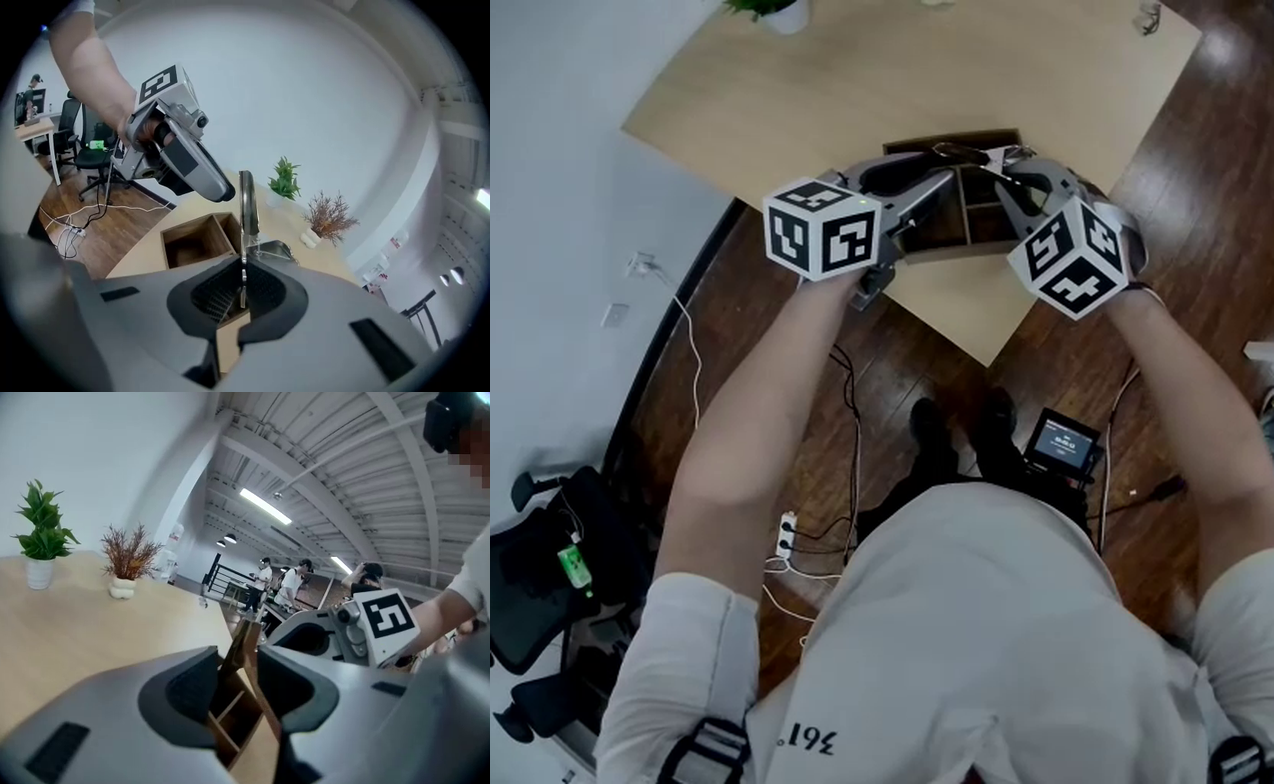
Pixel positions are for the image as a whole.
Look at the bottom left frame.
nearest to cam (the spot at pixel (171,565)|the spot at pixel (239,530)): The spot at pixel (171,565)
point-to-point distance the spot at pixel (286,460)–the spot at pixel (332,490): 0.9 metres
distance from camera to the spot at pixel (332,490): 1.8 metres
range the spot at pixel (238,606) to the spot at pixel (137,642): 3.3 metres
the spot at pixel (238,606) distance to camera: 3.6 metres
the spot at pixel (286,460) camera range: 1.5 metres
